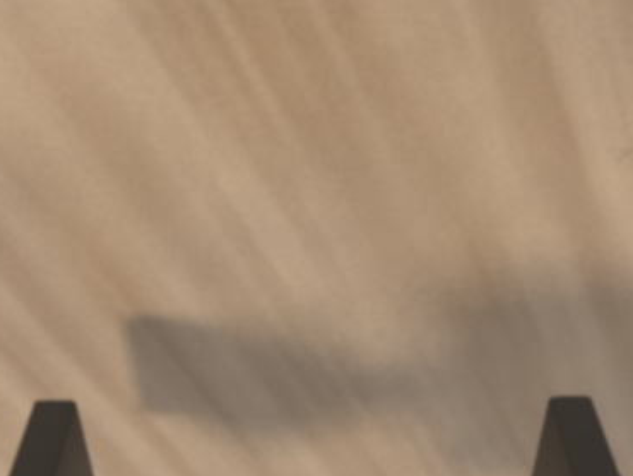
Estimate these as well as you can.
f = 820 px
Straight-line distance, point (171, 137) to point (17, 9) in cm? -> 2.7cm
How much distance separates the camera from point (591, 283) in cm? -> 13.8cm
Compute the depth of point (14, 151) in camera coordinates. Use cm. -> 11.7cm
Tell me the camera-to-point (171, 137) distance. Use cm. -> 11.6cm
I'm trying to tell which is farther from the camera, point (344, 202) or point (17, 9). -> point (344, 202)
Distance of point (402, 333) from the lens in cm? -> 14.3cm
